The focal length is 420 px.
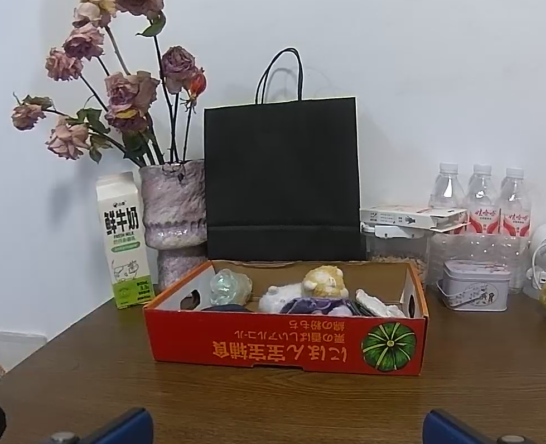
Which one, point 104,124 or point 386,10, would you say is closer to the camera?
point 386,10

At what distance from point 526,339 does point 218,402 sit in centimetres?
40.8

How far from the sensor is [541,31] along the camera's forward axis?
597 millimetres

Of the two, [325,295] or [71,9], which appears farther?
[71,9]

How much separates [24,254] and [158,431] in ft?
2.655

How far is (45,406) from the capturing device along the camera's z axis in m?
0.379

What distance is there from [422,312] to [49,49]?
3.136 ft

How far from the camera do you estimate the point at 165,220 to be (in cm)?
68.2

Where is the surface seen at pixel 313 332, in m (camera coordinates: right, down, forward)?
(0.042, 0.114, 0.421)

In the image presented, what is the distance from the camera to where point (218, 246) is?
685 millimetres

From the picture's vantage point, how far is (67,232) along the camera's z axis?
888 millimetres

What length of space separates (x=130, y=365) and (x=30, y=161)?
670 mm

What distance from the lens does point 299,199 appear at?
0.643m

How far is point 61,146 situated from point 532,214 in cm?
80.8

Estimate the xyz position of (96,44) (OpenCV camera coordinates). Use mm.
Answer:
(-258, -277, 541)

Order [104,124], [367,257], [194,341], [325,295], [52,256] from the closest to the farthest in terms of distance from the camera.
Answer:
[194,341]
[325,295]
[367,257]
[104,124]
[52,256]

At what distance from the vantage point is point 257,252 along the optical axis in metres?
0.670

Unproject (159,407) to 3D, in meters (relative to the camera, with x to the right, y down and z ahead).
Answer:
(-0.117, 0.182, 0.376)

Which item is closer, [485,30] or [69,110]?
[485,30]

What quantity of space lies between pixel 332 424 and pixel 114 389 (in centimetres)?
24.8

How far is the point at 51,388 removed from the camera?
0.420 meters

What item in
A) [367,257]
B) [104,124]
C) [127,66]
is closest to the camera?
[367,257]

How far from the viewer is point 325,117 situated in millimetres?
610
